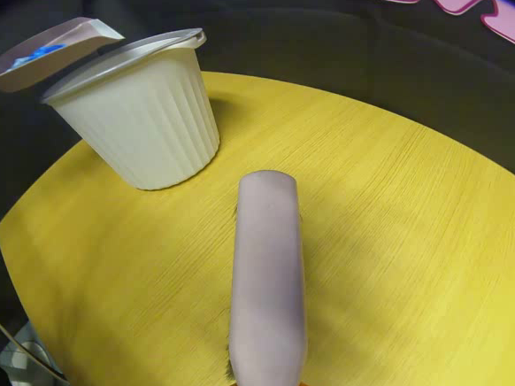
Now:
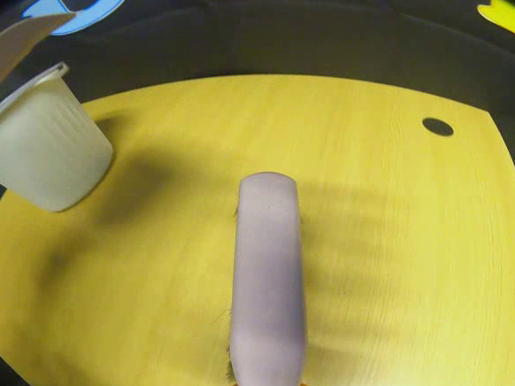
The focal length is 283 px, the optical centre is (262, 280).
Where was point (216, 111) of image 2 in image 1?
[346, 141]
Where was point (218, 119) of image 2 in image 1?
[347, 151]
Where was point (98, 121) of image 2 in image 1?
[211, 101]
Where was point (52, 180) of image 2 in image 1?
[145, 157]
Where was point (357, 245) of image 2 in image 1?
[430, 352]
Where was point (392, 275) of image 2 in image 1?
out of view
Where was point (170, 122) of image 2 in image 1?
[293, 132]
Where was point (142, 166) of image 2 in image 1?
hidden
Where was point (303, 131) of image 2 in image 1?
[429, 205]
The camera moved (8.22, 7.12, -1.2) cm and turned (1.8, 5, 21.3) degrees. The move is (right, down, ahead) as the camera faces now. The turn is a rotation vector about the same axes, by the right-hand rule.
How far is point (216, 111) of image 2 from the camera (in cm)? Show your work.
In image 1: (346, 141)
Lens distortion: too large to triangulate
Estimated depth ≈ 40.3 cm
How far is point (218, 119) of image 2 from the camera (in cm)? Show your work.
In image 1: (347, 151)
Lens distortion: too large to triangulate
Estimated depth ≈ 39.5 cm
